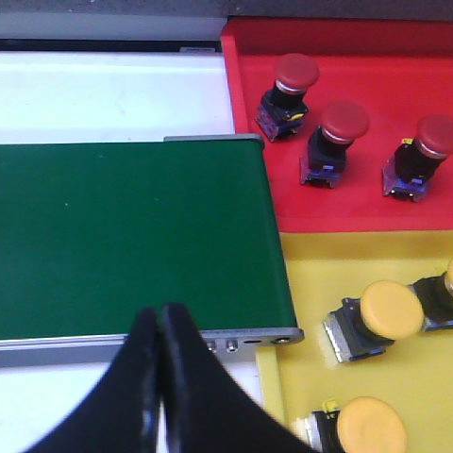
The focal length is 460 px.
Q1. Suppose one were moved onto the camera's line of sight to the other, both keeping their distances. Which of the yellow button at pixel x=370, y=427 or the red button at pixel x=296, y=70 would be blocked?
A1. the red button

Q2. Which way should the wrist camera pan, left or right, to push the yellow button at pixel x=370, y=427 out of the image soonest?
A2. left

